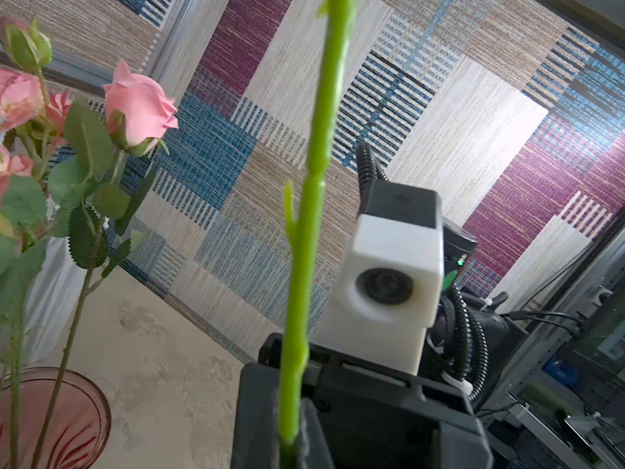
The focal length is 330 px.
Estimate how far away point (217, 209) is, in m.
0.821
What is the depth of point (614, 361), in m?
0.674
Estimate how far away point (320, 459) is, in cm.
7.1
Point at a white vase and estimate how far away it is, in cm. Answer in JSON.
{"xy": [50, 298], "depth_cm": 47.1}
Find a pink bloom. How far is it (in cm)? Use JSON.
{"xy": [133, 94], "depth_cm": 26.4}
